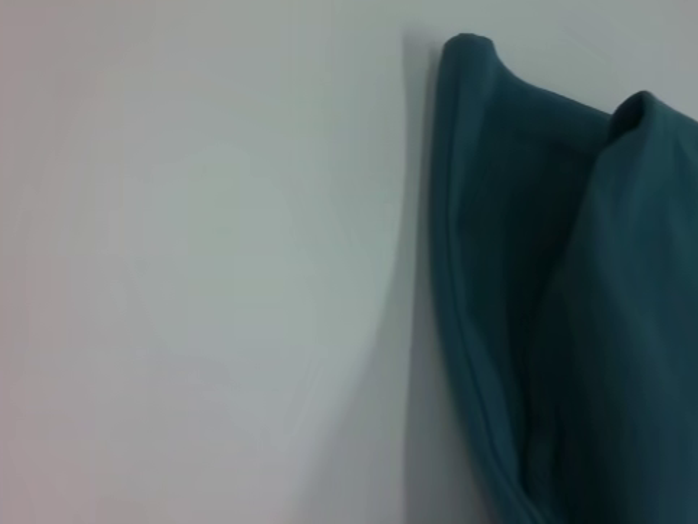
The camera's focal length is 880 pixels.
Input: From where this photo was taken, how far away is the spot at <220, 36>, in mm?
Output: Roughly 253 millimetres.
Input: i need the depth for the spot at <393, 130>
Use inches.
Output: It's 10.6 inches away.
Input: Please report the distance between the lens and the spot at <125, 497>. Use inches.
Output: It's 7.6 inches away.
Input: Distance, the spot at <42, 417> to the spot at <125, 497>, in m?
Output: Around 0.025 metres.
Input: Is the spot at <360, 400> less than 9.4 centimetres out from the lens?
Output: no
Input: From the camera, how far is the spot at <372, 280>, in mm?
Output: Roughly 243 millimetres.
